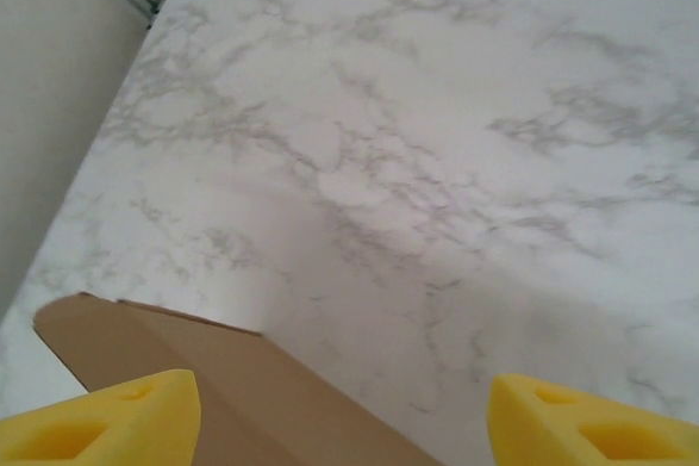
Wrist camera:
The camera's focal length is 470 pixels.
How far does the cardboard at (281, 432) sit from the gripper fingertips (millimeters)? Reply in plain English.
167 mm.
